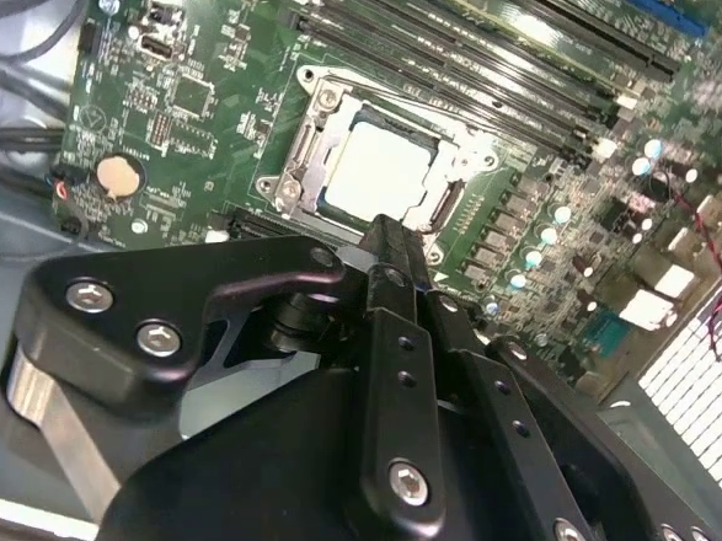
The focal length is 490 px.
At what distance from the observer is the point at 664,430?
22.8cm

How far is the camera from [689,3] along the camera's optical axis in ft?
0.610

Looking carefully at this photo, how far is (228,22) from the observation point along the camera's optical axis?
0.688ft

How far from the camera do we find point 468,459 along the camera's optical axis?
0.265 ft

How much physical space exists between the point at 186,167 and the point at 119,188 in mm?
34

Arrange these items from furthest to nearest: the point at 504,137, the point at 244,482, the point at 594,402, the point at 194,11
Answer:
the point at 594,402 > the point at 504,137 > the point at 194,11 > the point at 244,482

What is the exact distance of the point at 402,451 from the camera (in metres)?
0.067

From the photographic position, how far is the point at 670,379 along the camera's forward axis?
234 mm

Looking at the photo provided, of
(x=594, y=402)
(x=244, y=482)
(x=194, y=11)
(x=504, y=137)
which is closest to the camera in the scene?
(x=244, y=482)

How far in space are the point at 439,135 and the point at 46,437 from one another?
0.197 metres

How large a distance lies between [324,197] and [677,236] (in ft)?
0.579

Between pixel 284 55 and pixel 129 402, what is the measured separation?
7.42 inches

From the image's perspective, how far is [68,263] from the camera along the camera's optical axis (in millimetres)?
73

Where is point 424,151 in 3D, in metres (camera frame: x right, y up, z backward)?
(0.030, 0.055, -0.227)

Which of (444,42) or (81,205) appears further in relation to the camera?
(81,205)

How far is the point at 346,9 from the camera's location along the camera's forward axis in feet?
0.673

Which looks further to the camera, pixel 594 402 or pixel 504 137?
pixel 594 402

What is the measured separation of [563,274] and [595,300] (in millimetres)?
24

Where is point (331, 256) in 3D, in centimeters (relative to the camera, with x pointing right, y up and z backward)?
(-0.7, 0.3, -11.5)

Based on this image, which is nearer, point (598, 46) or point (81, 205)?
point (598, 46)

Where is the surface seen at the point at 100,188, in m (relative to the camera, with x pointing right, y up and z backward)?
(-0.131, 0.041, -0.242)

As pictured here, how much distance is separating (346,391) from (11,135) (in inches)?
9.67

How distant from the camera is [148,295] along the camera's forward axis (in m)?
0.076
